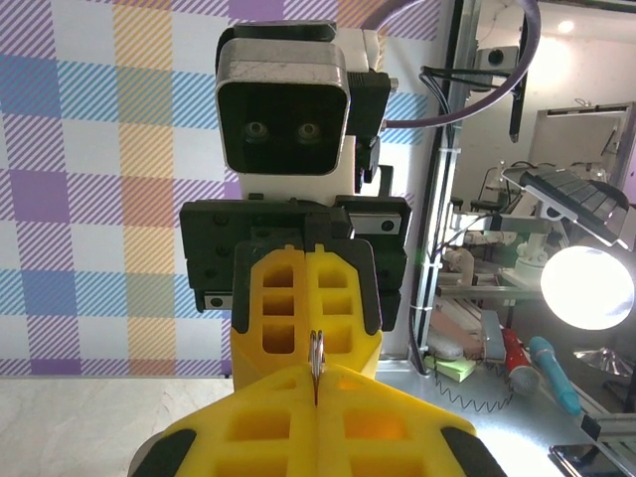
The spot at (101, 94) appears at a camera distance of 24.6 inches.
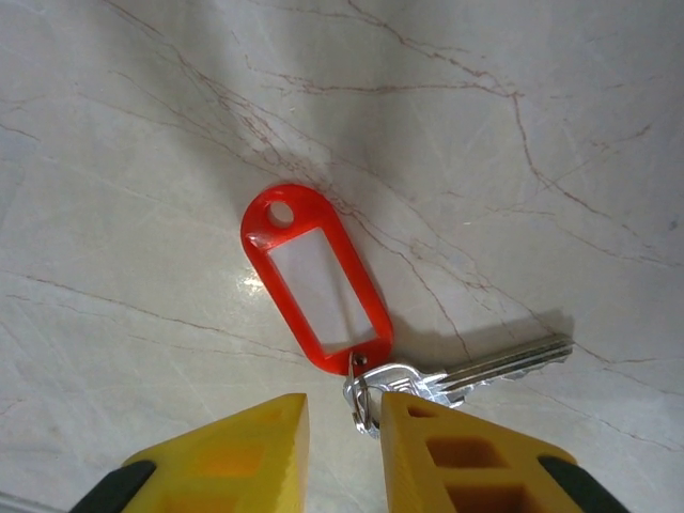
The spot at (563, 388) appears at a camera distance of 3.9 inches.
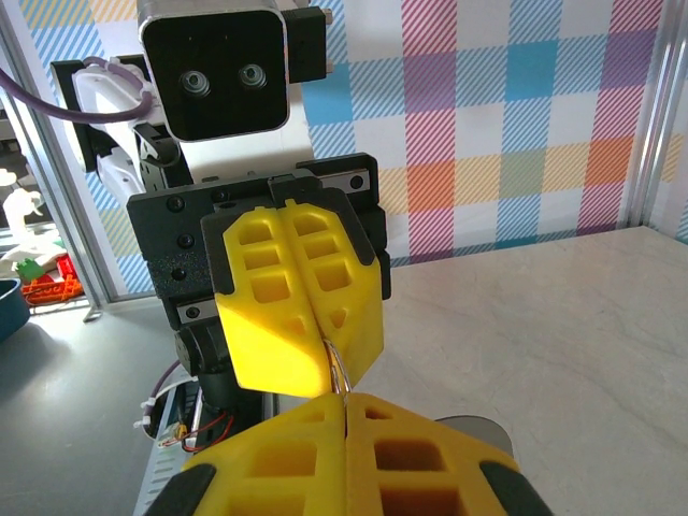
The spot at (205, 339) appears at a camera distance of 15.2 inches.
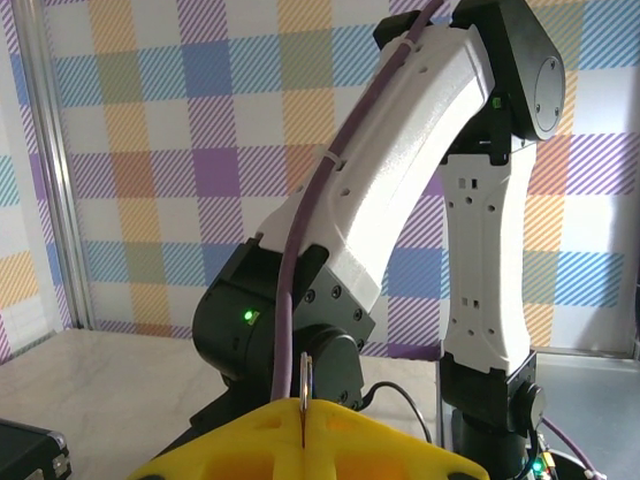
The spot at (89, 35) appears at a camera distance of 31.9 inches.
